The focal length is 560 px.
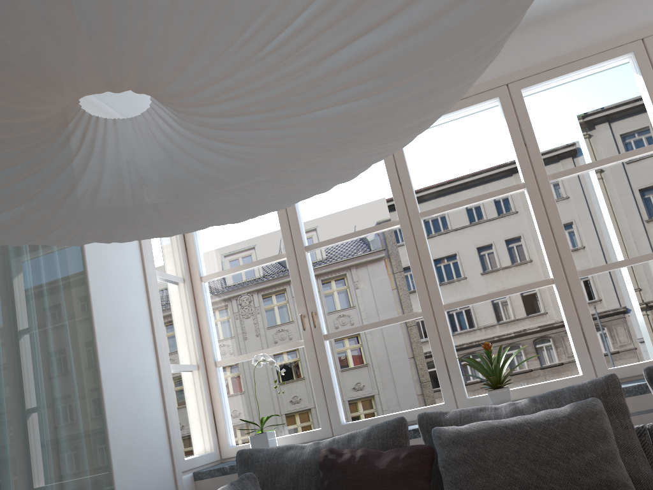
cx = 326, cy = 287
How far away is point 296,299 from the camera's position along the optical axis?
10.7 feet

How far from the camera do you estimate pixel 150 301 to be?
296cm

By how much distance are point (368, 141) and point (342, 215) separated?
61.3m

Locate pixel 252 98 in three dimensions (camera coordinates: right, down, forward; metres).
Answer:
(-0.11, -0.28, 0.82)

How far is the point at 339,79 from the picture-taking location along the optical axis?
827 mm

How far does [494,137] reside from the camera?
26.5 metres

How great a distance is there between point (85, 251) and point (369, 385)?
5832cm

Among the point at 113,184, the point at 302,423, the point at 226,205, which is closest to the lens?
the point at 113,184

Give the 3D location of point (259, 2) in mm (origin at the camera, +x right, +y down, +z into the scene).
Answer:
(-76, -323, 640)

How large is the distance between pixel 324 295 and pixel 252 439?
5941 cm

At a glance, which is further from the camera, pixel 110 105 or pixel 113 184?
pixel 110 105

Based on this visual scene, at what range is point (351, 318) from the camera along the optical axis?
61223mm

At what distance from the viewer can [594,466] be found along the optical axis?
6.38ft

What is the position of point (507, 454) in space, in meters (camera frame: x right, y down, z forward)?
(0.67, 0.61, 2.07)

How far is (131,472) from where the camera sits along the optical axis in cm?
249

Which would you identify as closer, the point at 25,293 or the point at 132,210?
the point at 132,210

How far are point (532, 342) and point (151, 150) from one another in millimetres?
56895

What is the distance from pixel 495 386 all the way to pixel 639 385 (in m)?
0.61

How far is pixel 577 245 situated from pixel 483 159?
29.9 metres

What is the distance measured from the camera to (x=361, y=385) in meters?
60.0

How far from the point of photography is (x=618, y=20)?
296 cm

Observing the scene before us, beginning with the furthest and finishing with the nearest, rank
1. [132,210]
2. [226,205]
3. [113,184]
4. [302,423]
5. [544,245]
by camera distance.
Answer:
[302,423] > [544,245] > [226,205] > [132,210] > [113,184]

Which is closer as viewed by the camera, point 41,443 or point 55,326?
point 41,443
